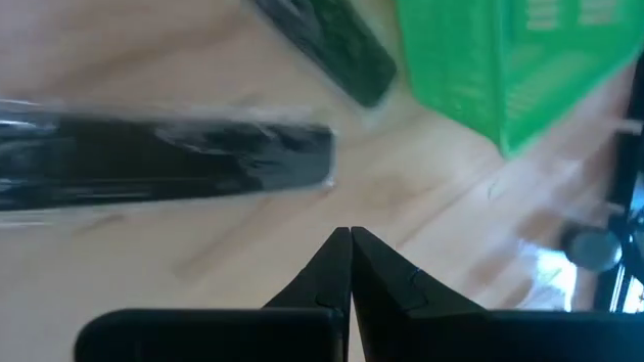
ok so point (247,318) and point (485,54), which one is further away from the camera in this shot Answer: Point (485,54)
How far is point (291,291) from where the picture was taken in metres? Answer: 0.063 m
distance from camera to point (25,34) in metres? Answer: 0.085 m
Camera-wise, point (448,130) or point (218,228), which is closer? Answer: Point (218,228)
